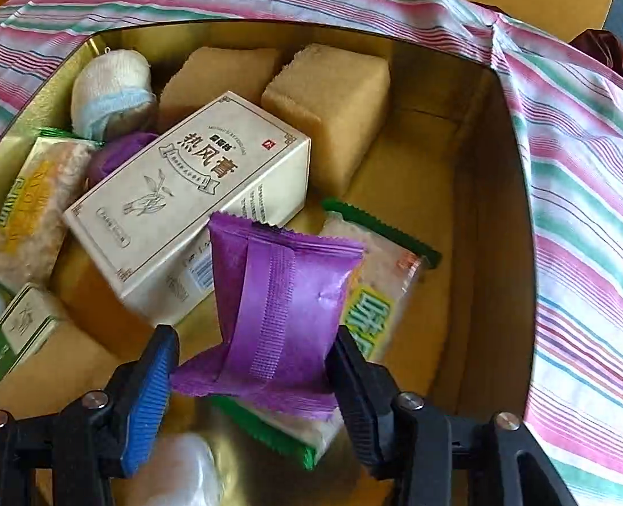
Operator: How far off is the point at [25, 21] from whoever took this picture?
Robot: around 29.8 cm
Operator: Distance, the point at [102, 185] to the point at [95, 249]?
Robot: around 3.0 cm
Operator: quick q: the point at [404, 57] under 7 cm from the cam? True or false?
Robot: false
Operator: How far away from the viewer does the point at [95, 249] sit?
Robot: around 10.9 cm
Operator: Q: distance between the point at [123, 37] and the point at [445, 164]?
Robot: around 23.1 cm
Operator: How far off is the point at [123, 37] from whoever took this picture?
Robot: around 18.5 cm
